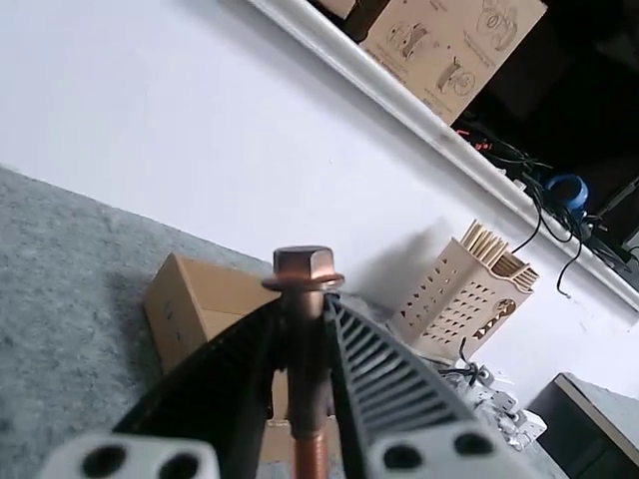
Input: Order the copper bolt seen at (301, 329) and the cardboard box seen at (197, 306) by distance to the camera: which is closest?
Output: copper bolt
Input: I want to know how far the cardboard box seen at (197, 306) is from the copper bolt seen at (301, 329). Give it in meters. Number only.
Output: 0.203
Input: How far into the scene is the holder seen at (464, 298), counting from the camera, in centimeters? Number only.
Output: 59.1
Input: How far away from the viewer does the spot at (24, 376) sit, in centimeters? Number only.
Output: 24.2
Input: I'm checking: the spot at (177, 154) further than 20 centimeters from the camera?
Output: yes
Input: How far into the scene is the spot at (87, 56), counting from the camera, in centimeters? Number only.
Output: 37.6
